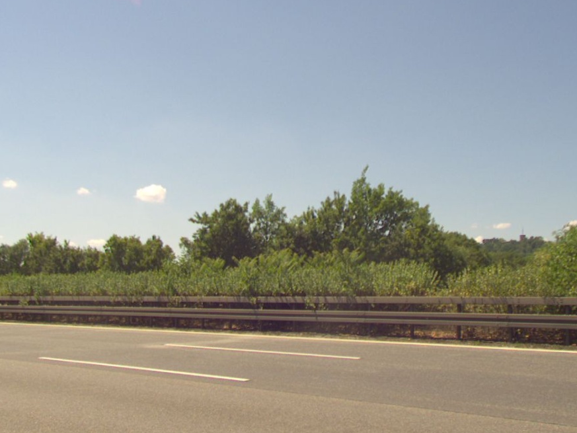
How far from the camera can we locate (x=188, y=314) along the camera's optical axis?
22.6 metres

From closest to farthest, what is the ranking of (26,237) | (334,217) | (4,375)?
(4,375) < (334,217) < (26,237)

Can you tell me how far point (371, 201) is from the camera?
44.9 metres

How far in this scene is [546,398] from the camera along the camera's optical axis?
8510 mm

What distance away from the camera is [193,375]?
35.9 ft

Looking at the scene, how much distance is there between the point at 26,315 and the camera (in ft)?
97.9

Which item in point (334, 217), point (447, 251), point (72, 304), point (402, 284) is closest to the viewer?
point (402, 284)

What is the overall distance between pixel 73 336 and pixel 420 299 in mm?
11148

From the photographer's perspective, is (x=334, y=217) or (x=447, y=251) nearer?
(x=447, y=251)

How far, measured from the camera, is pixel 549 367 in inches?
454

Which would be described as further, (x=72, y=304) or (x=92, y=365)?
(x=72, y=304)

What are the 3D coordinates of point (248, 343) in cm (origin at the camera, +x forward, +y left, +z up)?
(1733, 108, -329)

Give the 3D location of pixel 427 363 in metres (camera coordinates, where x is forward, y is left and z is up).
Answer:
(12.30, -2.62, -2.69)

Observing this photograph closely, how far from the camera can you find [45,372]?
11.7 m

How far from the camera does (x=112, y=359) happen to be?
1370cm

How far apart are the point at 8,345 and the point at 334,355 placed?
31.2ft

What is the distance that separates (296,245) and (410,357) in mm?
34565

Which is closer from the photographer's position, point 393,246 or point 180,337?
point 180,337

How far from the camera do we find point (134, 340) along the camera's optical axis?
18.7 m

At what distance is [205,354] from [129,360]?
1749mm

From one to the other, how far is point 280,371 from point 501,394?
4050mm

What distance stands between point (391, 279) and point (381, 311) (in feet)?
7.28

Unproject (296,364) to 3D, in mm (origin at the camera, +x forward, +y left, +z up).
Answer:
(12576, -146, -2784)
